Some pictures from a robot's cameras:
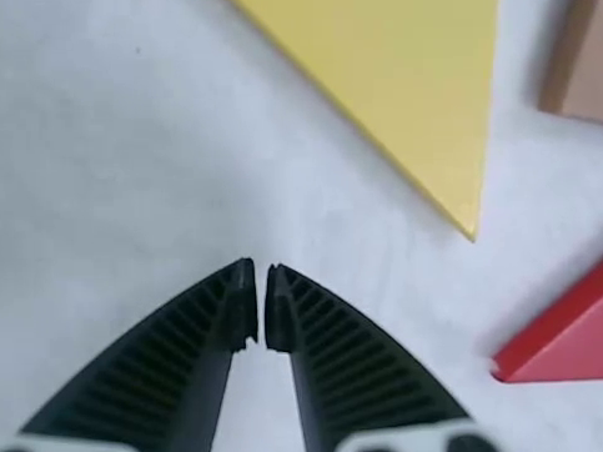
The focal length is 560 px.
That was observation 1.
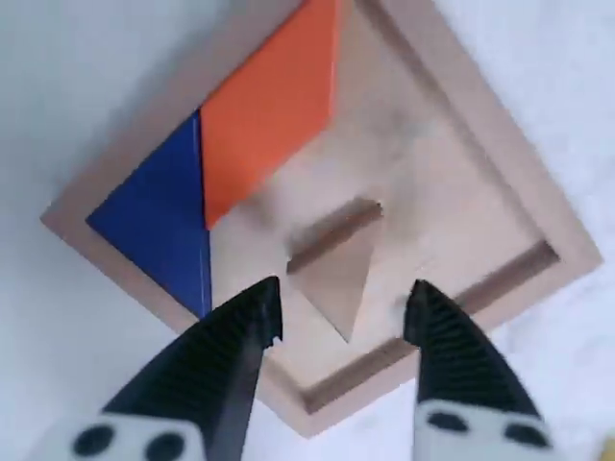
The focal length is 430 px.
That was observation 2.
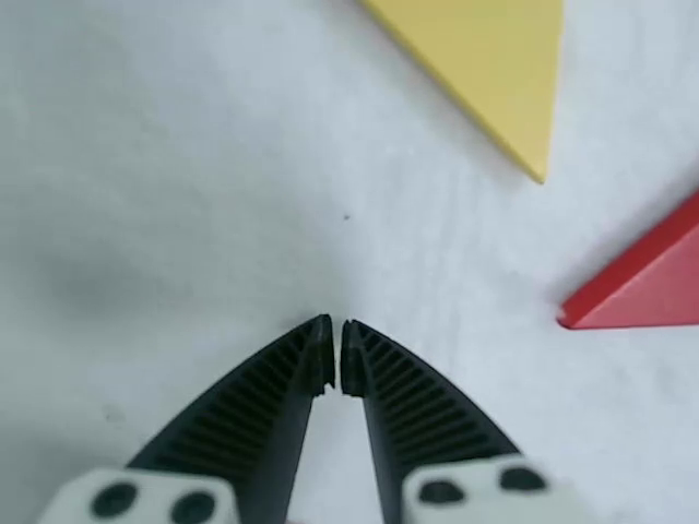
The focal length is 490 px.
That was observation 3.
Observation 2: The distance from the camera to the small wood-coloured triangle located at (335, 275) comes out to 134 millimeters.
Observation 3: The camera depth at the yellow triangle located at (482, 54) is 95 millimeters.
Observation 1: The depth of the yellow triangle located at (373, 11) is 108 millimeters.
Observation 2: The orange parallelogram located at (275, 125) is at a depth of 114 millimeters.
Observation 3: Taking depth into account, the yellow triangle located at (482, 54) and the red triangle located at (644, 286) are 63 millimeters apart.
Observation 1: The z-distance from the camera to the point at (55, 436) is 80 millimeters.
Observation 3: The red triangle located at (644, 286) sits 111 millimeters from the camera.
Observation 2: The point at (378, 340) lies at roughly 148 millimeters from the camera.
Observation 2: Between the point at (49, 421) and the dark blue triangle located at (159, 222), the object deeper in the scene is the point at (49, 421).
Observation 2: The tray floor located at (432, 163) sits 121 millimeters from the camera.
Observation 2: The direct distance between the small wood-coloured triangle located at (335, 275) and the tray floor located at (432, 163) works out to 44 millimeters.
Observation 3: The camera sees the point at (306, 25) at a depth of 100 millimeters.
